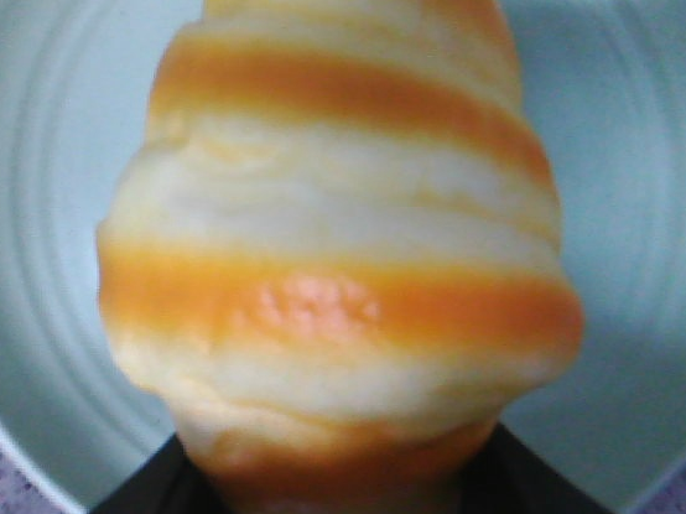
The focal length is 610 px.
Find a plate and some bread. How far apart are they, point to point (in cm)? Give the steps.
Plate: pixel (6, 247), depth ~ 15.5 cm
Bread: pixel (341, 247), depth ~ 7.0 cm
Difference in the image plane ~ 8.2 cm
Depth difference = 15.5 - 7.0 = 8.5 cm
Distance = sqrt(difference in the image plane**2 + depth difference**2) = sqrt(8.2**2 + 8.5**2) = 11.8 cm
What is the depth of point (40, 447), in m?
0.15
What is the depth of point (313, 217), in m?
0.07
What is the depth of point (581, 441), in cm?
15.2
